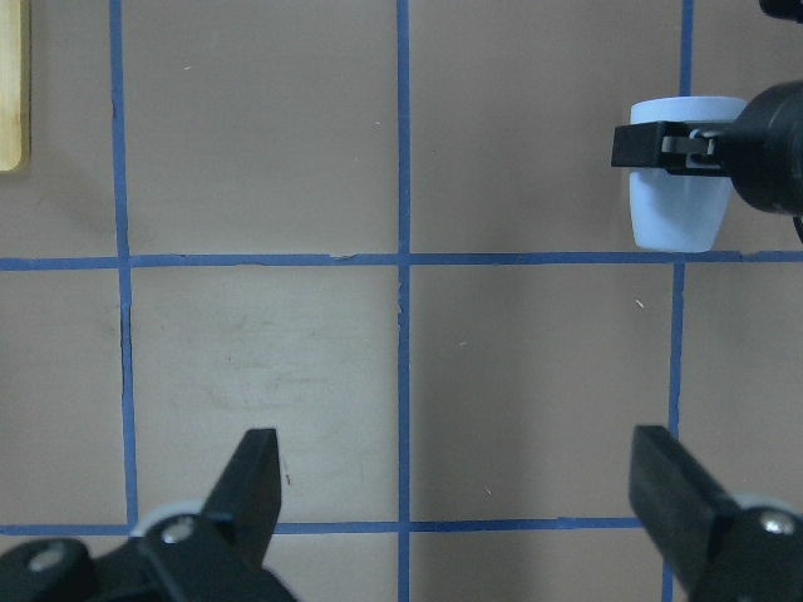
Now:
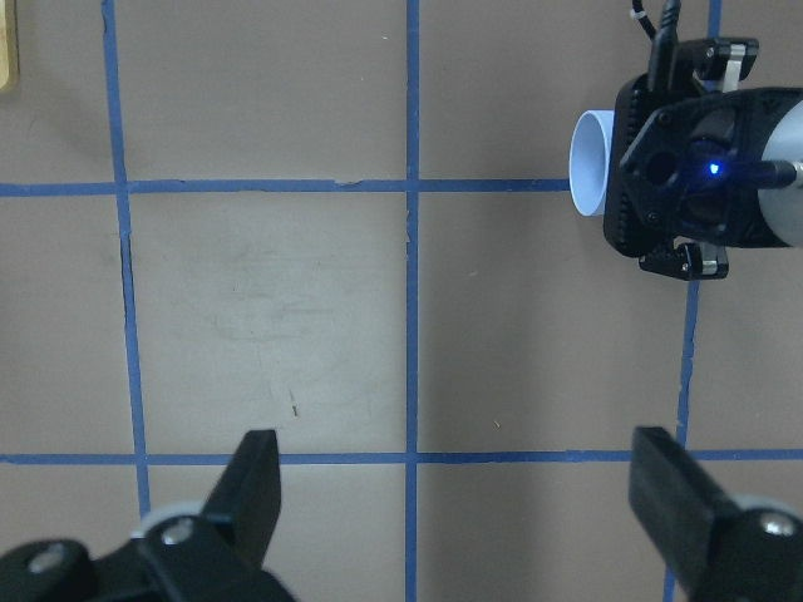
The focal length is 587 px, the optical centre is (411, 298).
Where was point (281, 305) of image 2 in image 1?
[276, 374]
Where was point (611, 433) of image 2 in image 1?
[601, 500]
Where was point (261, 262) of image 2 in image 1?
[257, 333]
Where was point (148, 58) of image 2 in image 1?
[154, 141]
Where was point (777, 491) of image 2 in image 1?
hidden
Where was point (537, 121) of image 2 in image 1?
[522, 198]
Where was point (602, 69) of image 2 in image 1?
[582, 151]
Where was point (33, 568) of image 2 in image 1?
on the gripper
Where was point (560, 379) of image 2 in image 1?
[549, 446]
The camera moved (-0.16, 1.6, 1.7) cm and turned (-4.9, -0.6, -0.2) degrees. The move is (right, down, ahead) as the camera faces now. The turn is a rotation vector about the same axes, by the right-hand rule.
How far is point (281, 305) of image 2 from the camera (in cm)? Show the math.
In image 1: (276, 374)
Lens distortion: small
Corrected for the turn = (276, 374) rotated by (4.9, 0.6, 0.2) degrees = (283, 323)
Disparity in y = 323 - 305 = 18 px
Pixels from centre = 323 - 298 = 25 px
Depth = (focal length × move down - pixels from centre × move ahead) / disparity = (587 × 1.6 - 25 × 1.7) / 18 = (939.2 - 42.5) / 18 = 896.7 / 18 = 49.8 cm
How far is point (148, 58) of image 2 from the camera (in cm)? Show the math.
In image 1: (154, 141)
Lens distortion: small
Corrected for the turn = (154, 141) rotated by (4.9, 0.6, 0.2) degrees = (155, 86)
Disparity in y = 86 - 58 = 28 px
Pixels from centre = 86 - 298 = -212 px
Depth = (focal length × move down - pixels from centre × move ahead) / disparity = (587 × 1.6 - (-212) × 1.7) / 28 = (939.2 - (-360.4)) / 28 = 1299.6 / 28 = 46.4 cm
